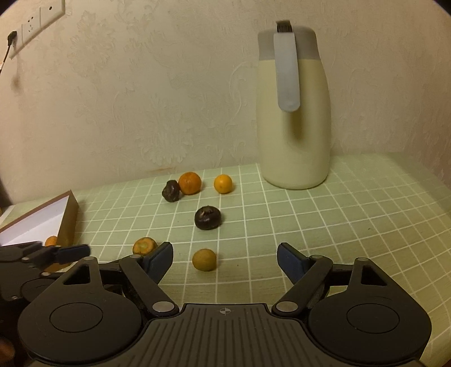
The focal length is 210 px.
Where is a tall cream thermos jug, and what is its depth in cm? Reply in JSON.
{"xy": [293, 101], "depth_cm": 23.1}
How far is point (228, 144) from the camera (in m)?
0.460
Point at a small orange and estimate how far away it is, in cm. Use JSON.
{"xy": [190, 182], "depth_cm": 37.7}
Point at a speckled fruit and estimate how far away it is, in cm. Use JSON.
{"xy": [204, 259], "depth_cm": 23.6}
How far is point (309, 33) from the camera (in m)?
0.226
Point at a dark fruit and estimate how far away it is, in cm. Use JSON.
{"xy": [207, 218], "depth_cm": 29.7}
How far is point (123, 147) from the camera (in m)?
0.460
